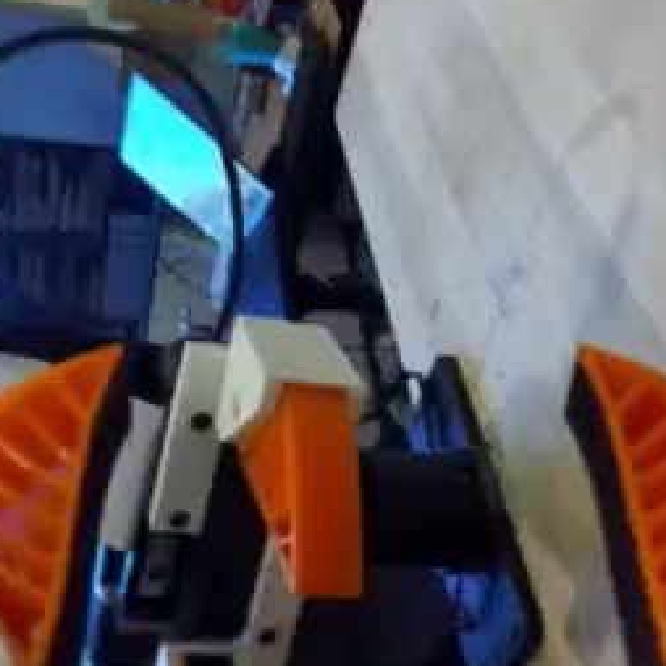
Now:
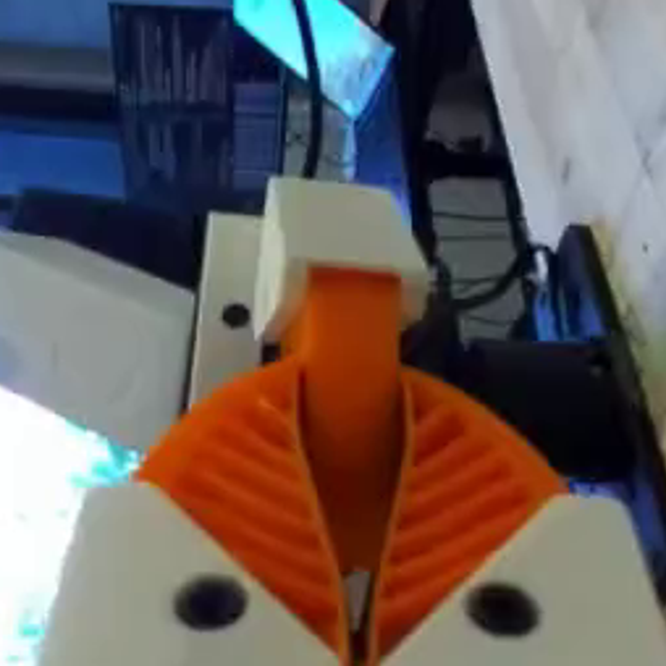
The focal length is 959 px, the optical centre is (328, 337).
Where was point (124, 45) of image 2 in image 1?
[2, 175]
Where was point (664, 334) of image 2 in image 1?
[518, 447]
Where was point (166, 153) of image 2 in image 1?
[36, 276]
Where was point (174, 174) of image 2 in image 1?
[43, 296]
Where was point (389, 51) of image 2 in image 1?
[268, 195]
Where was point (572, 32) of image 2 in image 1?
[438, 197]
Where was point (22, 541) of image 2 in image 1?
out of view
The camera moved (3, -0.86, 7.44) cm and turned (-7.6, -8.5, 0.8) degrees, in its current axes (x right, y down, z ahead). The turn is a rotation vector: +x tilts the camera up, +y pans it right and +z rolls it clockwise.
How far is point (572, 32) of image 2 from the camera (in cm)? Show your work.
Match in image 1: (438, 197)
Lens distortion: small
Without the rotation = (438, 197) rotated by (7.6, 8.5, -0.8) degrees = (588, 55)
Shift in y = 55 − 32 = 23 px
Pixels from centre = 55 − 337 = -282 px
Depth = (focal length × move down − pixels from centre × move ahead) / shift = (959 × (-0.86) − (-282) × 7.44) / 23 = (-824.74 − (-2098.08)) / 23 = 1273.34 / 23 = 55.4 cm
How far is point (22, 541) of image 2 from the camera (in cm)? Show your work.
Match in image 1: out of view, so can't triangulate
Depth by eye ≈ 291.1 cm
